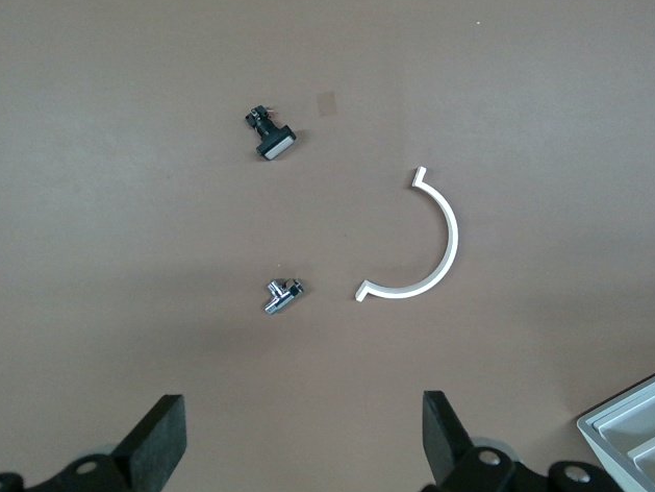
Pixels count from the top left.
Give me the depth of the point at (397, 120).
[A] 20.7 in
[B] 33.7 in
[A]
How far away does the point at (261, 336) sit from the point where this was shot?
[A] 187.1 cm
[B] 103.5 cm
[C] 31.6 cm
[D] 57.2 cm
[D]
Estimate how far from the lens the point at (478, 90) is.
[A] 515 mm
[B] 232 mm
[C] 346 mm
[A]
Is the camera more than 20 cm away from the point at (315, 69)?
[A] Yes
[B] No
[A]
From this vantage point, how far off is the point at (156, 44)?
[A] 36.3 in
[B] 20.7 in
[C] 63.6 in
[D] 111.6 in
[B]
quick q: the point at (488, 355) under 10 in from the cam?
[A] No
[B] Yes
[A]
